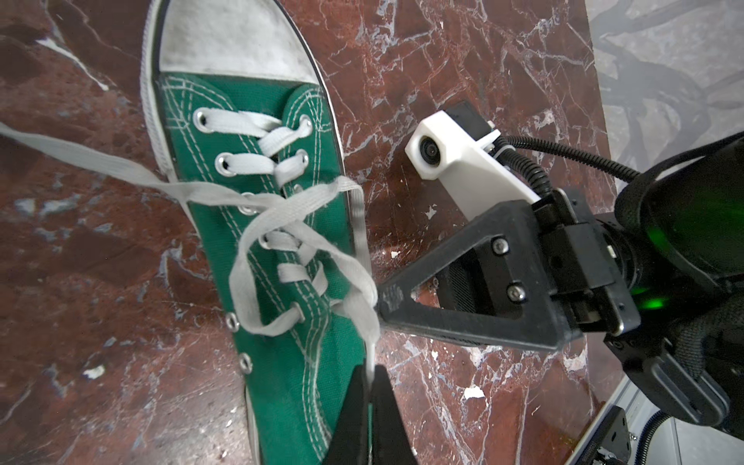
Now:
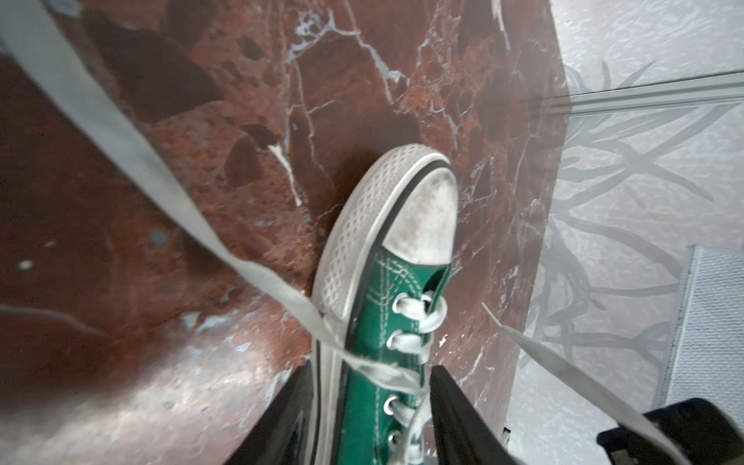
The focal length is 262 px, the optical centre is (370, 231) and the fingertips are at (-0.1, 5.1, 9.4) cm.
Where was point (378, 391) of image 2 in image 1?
[224, 212]
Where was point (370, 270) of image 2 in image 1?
[159, 101]
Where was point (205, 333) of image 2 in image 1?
[50, 216]
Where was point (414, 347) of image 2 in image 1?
[259, 166]
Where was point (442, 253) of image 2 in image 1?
[263, 62]
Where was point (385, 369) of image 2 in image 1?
[207, 186]
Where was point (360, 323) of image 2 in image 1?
[177, 159]
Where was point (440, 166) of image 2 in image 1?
out of view
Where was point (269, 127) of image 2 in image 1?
[28, 24]
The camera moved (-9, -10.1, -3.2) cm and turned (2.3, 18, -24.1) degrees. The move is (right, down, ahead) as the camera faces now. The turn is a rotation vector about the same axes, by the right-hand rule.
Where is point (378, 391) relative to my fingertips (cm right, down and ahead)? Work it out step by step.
Same point in image 1: (224, 212)
Lens distortion: small
Corrected for the turn = (224, 212) rotated by (-2.3, -18, 24.1) degrees = (119, 126)
Parallax in y = 126 - 391 = -265 px
Pixels from centre = 126 - 231 = -105 px
Depth = (focal length · move down - pixels from centre · move ahead) / parallax = (262 · (-10.1) - (-105) · (-3.2)) / (-265) = (-2646.2 - 336) / (-265) = -2982.2 / (-265) = 11.3 cm
Right of the camera ≈ 0.4 cm
Down from the camera ≈ 6.5 cm
From the fingertips = (right, down, depth) - fingertips = (0.4, 6.5, 11.3) - (-0.1, 5.1, 9.4) = (0.5, 1.4, 1.9) cm
Between the fingers? no
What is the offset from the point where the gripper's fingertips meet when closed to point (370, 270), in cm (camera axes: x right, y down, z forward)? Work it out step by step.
Same point in image 1: (159, 101)
Lens distortion: small
Corrected for the turn = (159, 101) rotated by (-2.3, -18, 24.1) degrees = (94, -45)
Parallax in y = -45 - 270 = -315 px
Pixels from centre = -45 - 231 = -276 px
Depth = (focal length · move down - pixels from centre · move ahead) / parallax = (262 · (-10.1) - (-276) · (-3.2)) / (-315) = (-2646.2 - 883.2) / (-315) = -3529.4 / (-315) = 11.2 cm
Right of the camera = (x - centre x) · depth / focal length = (370 - 370) · 11.2 / 262 = 0.0 cm
Down from the camera = (y - centre y) · depth / focal length = (270 - 231) · 11.2 / 262 = 1.7 cm
From the fingertips = (right, down, depth) - fingertips = (0.0, 1.7, 11.2) - (-0.1, 5.1, 9.4) = (0.1, -3.4, 1.8) cm
Between the fingers? no
